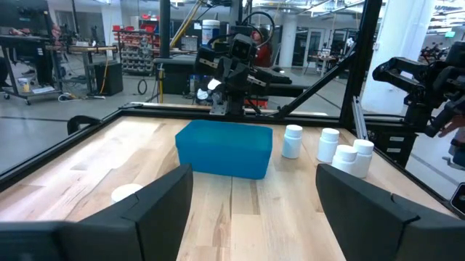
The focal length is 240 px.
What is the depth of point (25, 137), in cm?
221.0
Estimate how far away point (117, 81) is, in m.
3.616
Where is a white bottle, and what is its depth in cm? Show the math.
Pixel: (293, 135)
Edge pixels: (290, 158), (294, 124)
Size in pixels = √((294 - 290)² + (158 - 124)²) = 34 px
Physical size ≈ 8.2 cm
Distance from the camera = focal length × physical size / size in pixels = 240 × 8.2 / 34 = 57.9 cm
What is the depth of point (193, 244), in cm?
31.9
